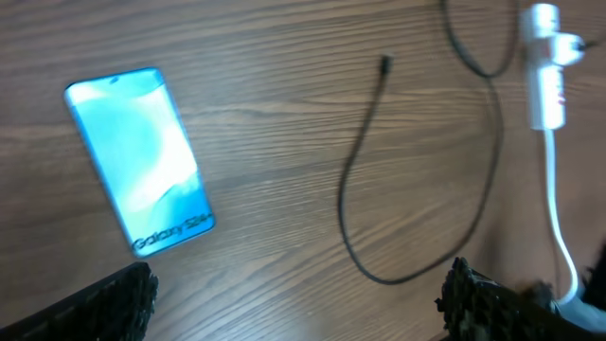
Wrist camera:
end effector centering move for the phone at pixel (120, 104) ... Left by 0.154 m, up by 0.009 m
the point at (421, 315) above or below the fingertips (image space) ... Below
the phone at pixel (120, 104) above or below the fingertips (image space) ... Above
